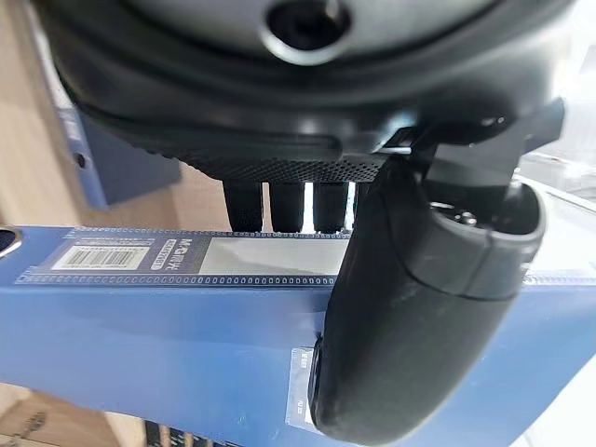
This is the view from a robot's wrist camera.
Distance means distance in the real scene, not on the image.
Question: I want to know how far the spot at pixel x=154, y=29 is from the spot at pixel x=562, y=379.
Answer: 19.7 centimeters

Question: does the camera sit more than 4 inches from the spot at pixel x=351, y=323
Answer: no

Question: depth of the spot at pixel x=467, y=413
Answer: 15.4 centimeters

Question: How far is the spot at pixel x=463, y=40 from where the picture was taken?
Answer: 4.0 centimeters

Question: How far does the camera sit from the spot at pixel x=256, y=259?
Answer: 10.8 centimeters

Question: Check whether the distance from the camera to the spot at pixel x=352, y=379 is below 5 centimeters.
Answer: no

